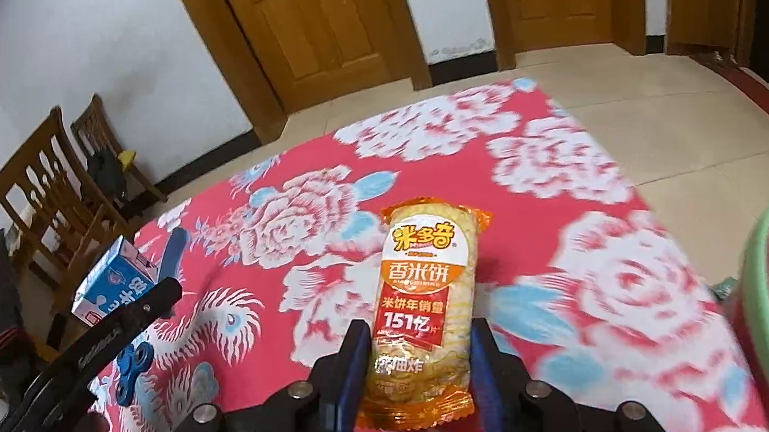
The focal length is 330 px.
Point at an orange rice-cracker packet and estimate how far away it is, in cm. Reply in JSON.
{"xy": [416, 383], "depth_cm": 10.4}
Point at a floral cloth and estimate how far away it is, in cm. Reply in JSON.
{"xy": [587, 289], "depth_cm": 16.0}
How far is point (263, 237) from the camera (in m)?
0.262
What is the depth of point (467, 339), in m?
0.112
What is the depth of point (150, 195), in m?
1.713
